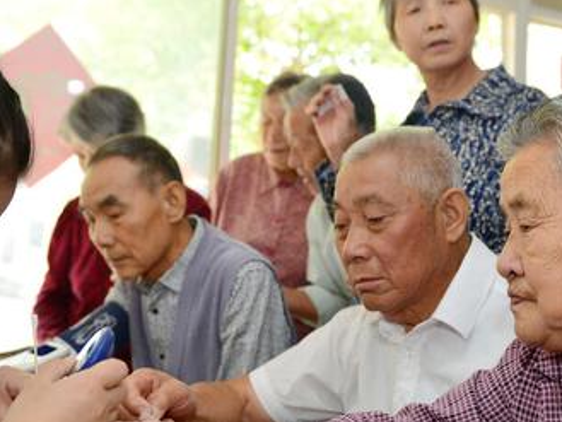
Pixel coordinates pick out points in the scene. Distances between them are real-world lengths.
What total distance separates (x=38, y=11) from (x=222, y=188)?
119 cm

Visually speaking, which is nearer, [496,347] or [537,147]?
[537,147]

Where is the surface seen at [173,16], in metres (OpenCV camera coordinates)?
(-0.52, -0.93, 4.09)

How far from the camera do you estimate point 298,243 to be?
3.19m

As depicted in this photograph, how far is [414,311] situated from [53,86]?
2.50 meters

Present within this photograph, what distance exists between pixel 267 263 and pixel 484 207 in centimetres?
63

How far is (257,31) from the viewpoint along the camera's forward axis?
14.0 feet

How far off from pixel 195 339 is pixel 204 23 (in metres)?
2.15

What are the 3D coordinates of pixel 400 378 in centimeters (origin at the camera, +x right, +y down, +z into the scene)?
(24, 34, 177)

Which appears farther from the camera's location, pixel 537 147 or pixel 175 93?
pixel 175 93

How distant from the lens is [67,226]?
10.4ft

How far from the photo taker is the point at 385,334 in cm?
188

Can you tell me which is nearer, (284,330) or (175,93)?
(284,330)

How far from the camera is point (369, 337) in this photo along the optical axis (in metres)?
1.88

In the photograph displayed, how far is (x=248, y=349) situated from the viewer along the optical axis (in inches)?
91.4

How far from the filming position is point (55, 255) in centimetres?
318

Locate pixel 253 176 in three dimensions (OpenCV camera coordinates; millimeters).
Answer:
(-110, -137, 3429)

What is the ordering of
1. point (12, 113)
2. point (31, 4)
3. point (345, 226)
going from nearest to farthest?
1. point (12, 113)
2. point (345, 226)
3. point (31, 4)

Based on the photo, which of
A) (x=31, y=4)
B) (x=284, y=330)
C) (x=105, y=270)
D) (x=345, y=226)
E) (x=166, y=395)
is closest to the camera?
(x=166, y=395)

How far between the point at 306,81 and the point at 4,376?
2.07m

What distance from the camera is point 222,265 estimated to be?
2.44 meters

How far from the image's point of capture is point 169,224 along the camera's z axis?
258cm

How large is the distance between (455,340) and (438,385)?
10 centimetres
